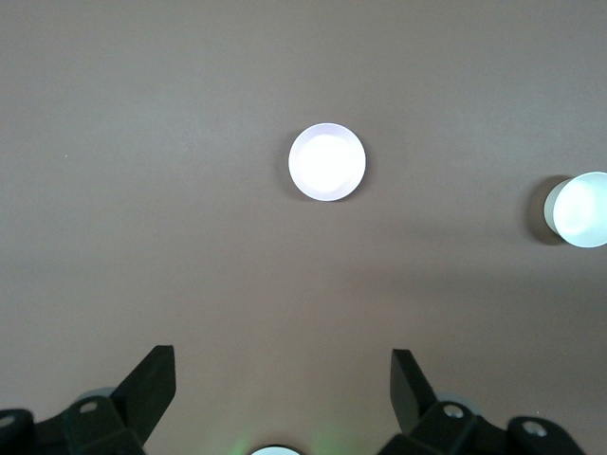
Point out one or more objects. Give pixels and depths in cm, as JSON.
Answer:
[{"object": "white bowl", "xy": [580, 209], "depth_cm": 59.6}, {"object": "pink bowl", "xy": [327, 162], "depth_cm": 60.9}]

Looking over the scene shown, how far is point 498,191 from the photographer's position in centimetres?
61.3

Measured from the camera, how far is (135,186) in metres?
0.635

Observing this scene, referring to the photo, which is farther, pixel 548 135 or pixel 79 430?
pixel 548 135

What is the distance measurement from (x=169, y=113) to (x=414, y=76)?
1.344 ft

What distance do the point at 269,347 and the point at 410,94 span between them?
1.643 ft

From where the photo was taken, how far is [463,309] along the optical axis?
0.644 meters

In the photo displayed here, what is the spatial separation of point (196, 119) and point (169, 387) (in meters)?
0.546

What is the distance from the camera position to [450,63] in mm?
586

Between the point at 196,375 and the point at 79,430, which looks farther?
the point at 196,375

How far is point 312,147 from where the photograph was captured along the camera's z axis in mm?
603

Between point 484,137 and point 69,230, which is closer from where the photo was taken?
point 484,137

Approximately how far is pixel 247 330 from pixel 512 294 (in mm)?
473

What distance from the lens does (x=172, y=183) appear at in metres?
0.632

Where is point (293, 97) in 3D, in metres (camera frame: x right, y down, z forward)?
(-0.021, -0.221, 0.604)

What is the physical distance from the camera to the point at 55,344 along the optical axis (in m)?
0.686

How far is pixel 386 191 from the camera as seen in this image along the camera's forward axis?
0.622m

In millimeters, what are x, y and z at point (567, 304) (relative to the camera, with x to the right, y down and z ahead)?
(454, 127, 633)
